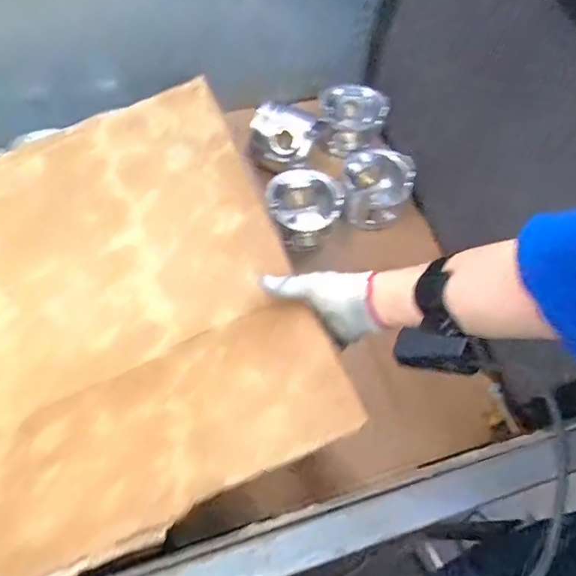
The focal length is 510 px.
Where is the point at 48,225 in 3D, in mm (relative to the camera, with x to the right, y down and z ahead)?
(-317, -83, 672)

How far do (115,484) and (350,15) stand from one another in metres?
0.897

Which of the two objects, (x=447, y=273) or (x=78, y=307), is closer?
(x=447, y=273)

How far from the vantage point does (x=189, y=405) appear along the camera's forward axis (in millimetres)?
510

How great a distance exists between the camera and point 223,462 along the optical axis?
449 millimetres

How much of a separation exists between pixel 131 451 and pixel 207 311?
17.4 centimetres

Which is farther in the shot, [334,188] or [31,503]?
[334,188]

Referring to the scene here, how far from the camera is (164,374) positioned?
55.1 cm

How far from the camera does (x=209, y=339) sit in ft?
1.881

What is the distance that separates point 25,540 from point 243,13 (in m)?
1.087

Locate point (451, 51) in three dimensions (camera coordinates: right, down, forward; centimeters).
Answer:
(32.8, -47.6, 101.3)

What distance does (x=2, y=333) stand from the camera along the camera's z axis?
62.5 centimetres

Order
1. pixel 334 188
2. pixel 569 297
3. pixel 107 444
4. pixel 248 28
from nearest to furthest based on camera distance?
pixel 569 297 < pixel 107 444 < pixel 334 188 < pixel 248 28

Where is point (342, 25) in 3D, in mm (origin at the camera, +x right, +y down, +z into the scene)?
(110, -528, 1005)

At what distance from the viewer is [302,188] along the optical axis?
0.800 m

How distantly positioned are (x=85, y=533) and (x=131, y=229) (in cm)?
37.1

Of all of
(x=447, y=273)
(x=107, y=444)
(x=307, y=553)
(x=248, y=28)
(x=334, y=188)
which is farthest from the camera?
(x=248, y=28)

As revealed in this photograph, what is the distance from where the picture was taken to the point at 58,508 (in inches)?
18.30

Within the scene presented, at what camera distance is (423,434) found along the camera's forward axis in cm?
79.2

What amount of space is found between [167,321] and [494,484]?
1.388 feet

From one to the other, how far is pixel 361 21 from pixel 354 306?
0.688m

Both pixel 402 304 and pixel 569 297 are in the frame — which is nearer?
pixel 569 297

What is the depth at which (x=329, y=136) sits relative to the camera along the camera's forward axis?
2.966 ft
